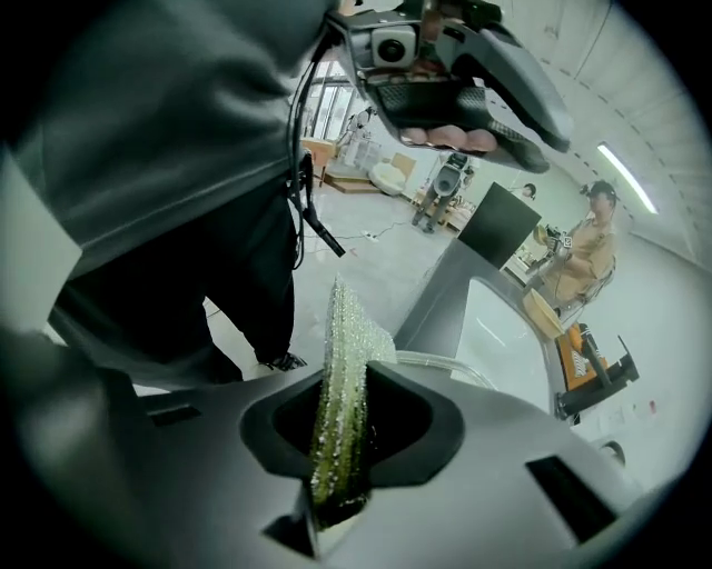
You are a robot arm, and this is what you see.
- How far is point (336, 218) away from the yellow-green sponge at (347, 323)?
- approximately 2.119 m
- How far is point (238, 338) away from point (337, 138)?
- approximately 5.269 m
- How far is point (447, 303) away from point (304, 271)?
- approximately 1.165 m
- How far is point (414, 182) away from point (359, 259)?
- approximately 3.236 m
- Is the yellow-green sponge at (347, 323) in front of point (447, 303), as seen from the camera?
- yes
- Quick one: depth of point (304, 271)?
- approximately 1.277 m
